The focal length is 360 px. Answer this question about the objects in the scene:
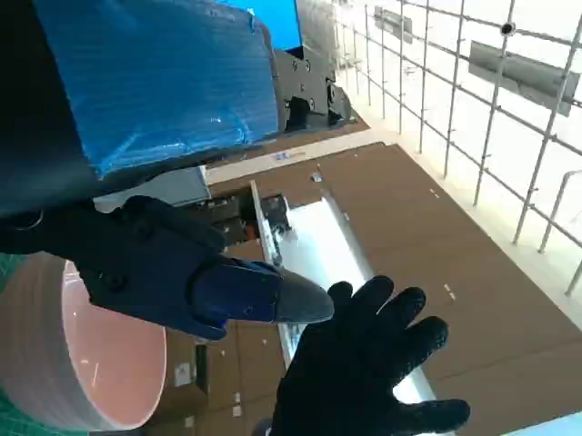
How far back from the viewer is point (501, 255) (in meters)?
2.31

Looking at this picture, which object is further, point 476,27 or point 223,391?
point 476,27

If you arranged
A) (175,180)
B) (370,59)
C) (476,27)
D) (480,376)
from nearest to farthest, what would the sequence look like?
(175,180), (480,376), (476,27), (370,59)

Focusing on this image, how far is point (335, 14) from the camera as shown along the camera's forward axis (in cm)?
464.6

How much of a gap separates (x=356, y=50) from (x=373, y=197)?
8.426 ft

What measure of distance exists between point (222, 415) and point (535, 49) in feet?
9.48

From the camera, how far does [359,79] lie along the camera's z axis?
15.415 ft

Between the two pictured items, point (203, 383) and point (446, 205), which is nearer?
point (203, 383)

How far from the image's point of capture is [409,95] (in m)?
3.79

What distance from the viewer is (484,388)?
1.70 meters

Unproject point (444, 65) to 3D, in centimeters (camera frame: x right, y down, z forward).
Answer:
(137.9, -138.2, 316.0)

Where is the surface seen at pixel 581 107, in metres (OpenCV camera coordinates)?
(1.770, -0.685, 2.144)

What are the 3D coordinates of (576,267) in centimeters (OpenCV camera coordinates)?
(186.4, 30.8, 229.9)

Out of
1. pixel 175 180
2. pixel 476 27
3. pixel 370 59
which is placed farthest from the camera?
pixel 370 59

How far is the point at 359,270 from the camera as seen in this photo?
8.416ft

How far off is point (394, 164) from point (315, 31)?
269.6 centimetres

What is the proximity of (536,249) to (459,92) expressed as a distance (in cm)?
149.1

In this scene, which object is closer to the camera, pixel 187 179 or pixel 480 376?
pixel 187 179

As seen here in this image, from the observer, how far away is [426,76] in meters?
3.46

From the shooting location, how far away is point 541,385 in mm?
1664

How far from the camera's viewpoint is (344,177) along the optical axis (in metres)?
3.28

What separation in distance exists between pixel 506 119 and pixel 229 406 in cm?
278.2

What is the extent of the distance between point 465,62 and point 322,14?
8.312 feet
